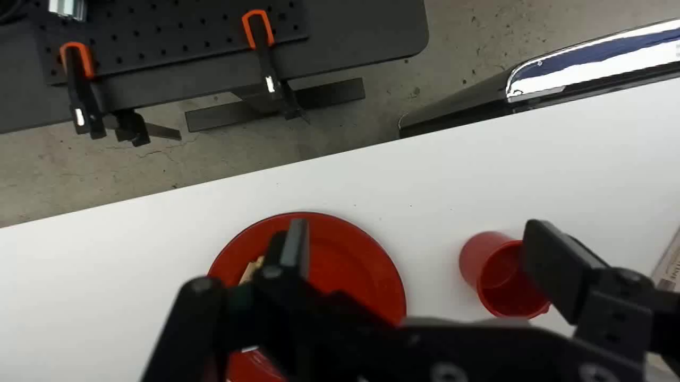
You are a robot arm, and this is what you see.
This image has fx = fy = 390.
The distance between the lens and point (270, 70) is 17.5 inches.
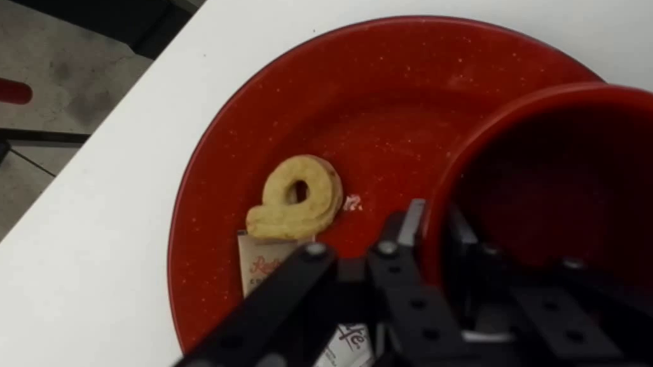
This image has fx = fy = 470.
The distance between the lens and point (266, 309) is 4.1 inches.
